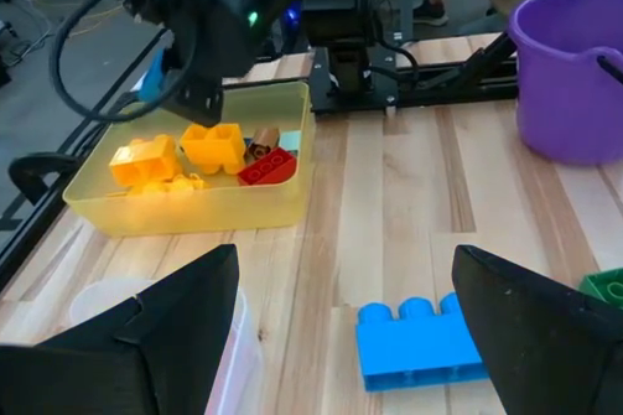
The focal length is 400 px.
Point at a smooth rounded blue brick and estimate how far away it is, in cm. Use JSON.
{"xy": [375, 314], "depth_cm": 30.6}
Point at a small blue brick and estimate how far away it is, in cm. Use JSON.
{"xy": [416, 348], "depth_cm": 27.9}
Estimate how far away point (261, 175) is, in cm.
46.1
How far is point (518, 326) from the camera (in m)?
0.078
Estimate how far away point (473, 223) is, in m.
0.385
